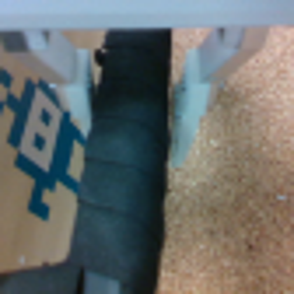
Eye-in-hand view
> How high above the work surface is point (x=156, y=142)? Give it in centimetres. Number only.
14.7
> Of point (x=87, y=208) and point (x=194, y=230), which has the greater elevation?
point (x=87, y=208)
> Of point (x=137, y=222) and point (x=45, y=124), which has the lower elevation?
point (x=45, y=124)
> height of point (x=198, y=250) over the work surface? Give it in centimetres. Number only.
0.0
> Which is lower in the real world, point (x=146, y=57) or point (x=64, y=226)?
point (x=64, y=226)
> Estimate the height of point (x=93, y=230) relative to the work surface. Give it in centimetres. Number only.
15.4
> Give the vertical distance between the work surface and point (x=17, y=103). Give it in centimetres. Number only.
13.7
